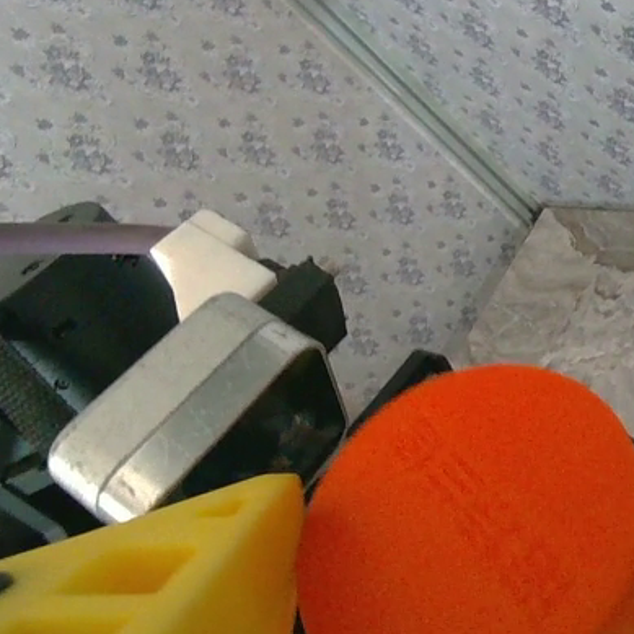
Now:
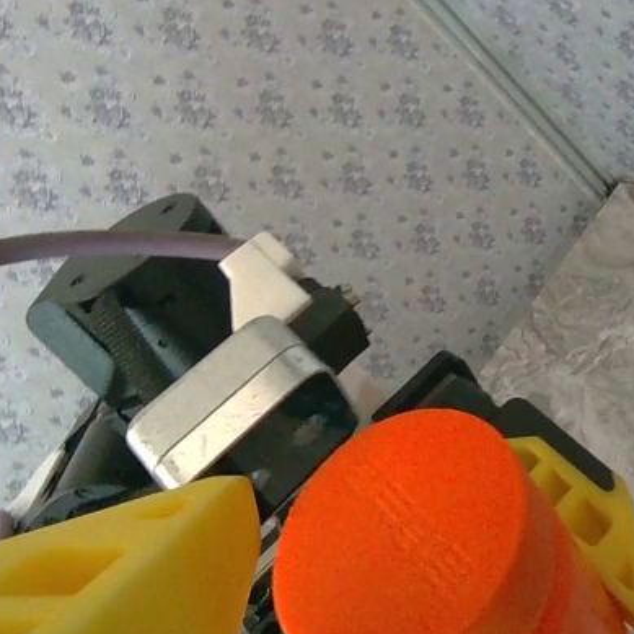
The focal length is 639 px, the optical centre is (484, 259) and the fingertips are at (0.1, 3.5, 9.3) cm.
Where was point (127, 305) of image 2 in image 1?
[13, 337]
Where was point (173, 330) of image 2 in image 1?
[73, 365]
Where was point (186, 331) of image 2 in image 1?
[91, 363]
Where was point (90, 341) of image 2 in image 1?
out of view
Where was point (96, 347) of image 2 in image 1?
out of view
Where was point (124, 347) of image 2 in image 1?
[11, 388]
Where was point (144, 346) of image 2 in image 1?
[38, 382]
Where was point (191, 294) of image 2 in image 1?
[95, 320]
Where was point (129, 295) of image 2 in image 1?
[15, 324]
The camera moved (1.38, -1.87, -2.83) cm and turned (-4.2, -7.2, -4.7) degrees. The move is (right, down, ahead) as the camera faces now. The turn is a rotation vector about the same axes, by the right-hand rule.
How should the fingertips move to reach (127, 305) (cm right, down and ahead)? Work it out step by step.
Same point in image 1: (13, 337)
Lens distortion: small
Corrected for the turn = (13, 337) rotated by (4.2, 7.2, 4.7) degrees = (126, 253)
Disparity in y = 253 - 305 = -52 px
Pixels from centre = 253 - 259 = -6 px
Depth = (focal length × move down - pixels from centre × move ahead) / disparity = (639 × (-1.87) - (-6) × (-2.83)) / (-52) = (-1194.93 - 16.98) / (-52) = -1211.91 / (-52) = 23.3 cm
Right of the camera = (x - centre x) × depth / focal length = (127 - 484) × 23.3 / 639 = -13.0 cm
Down from the camera = (y - centre y) × depth / focal length = (305 - 259) × 23.3 / 639 = 1.7 cm
Offset = (right, down, depth) - fingertips = (-13.0, 1.7, 23.3) - (0.1, 3.5, 9.3) = (-13.1, -1.8, 14.0) cm
Between the fingers? no
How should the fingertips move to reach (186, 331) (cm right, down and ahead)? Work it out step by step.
Same point in image 1: (91, 363)
Lens distortion: small
Corrected for the turn = (91, 363) rotated by (4.2, 7.2, 4.7) degrees = (192, 283)
Disparity in y = 283 - 331 = -48 px
Pixels from centre = 283 - 259 = 24 px
Depth = (focal length × move down - pixels from centre × move ahead) / disparity = (639 × (-1.87) - 24 × (-2.83)) / (-48) = (-1194.93 - (-67.92)) / (-48) = -1127.01 / (-48) = 23.5 cm
Right of the camera = (x - centre x) × depth / focal length = (186 - 484) × 23.5 / 639 = -11.0 cm
Down from the camera = (y - centre y) × depth / focal length = (331 - 259) × 23.5 / 639 = 2.6 cm
Offset = (right, down, depth) - fingertips = (-11.0, 2.6, 23.5) - (0.1, 3.5, 9.3) = (-11.1, -0.9, 14.2) cm
Between the fingers? no
